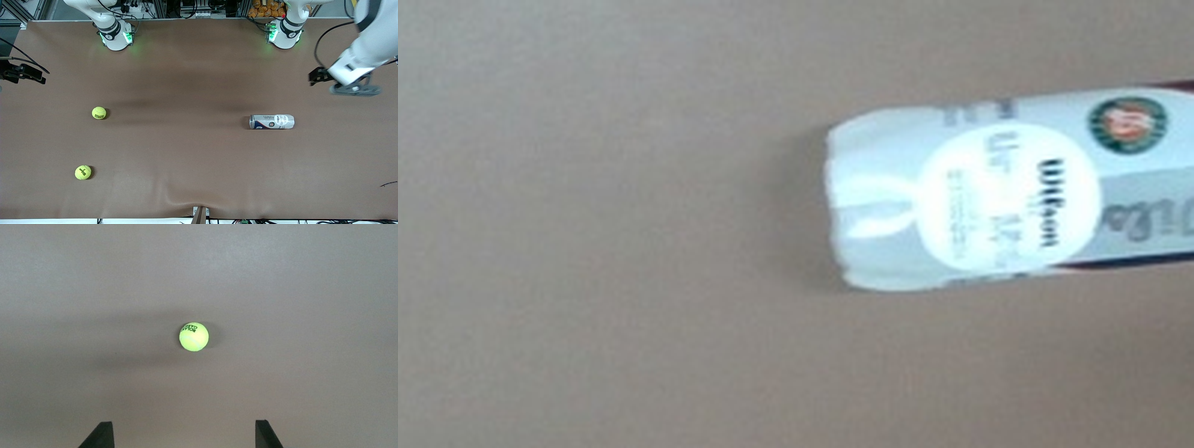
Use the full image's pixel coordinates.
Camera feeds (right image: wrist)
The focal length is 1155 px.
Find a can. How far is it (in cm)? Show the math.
Pixel: (1112, 176)
Edge pixels: (1073, 94), (1091, 268)
Span in pixels = sqrt((1091 - 1073)^2 + (268 - 94)^2) = 175 px
Actual span: about 6.8 cm
Distance = focal length * actual span / span in pixels = 1155 * 6.8 / 175 = 44.9 cm
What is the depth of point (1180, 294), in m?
0.52
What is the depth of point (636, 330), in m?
0.54
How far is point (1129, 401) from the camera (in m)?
0.54
